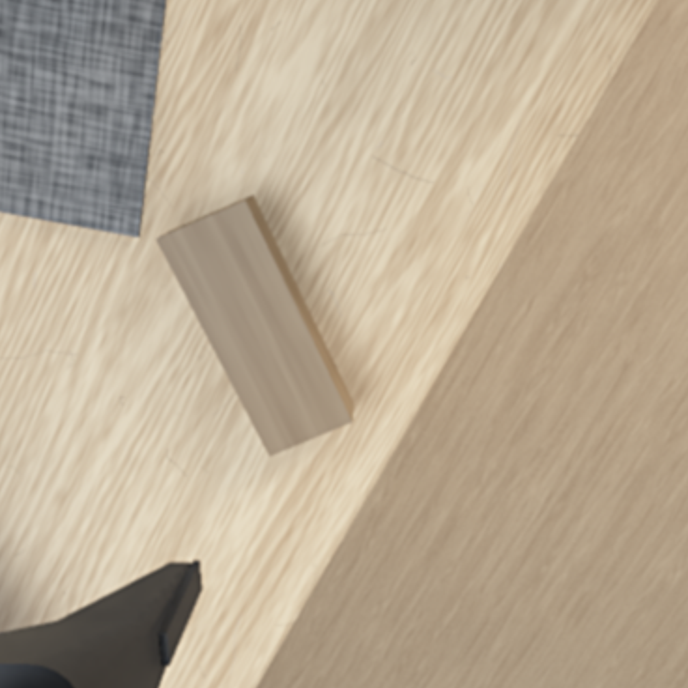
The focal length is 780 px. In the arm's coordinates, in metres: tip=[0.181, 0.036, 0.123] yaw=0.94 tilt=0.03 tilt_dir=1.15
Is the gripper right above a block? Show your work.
Block: at (258, 324)
Spot straight below the gripper: (431, 351)
Gap right in the picture: about -0.054 m
Gap up in the picture: about 0.015 m
Picture right, in the arm's axes = (cos(yaw), sin(yaw)) = (cos(0.94), sin(0.94)) = (0.590, 0.808)
Picture up, in the arm's axes = (-sin(yaw), cos(yaw)) = (-0.808, 0.590)
Move = gap right * picture right + gap up * picture up = -0.054 * (0.590, 0.808) + 0.015 * (-0.808, 0.590) = (-0.044, -0.035) m
Goal = tip + move = (0.181, 0.036) + (-0.044, -0.035) = (0.137, 0.001) m
Distance to move = sqrt((-0.044)^2 + (-0.035)^2) = 0.056 m
Lined up (within 0.02 m)? 0.056 >= 0.02, so no
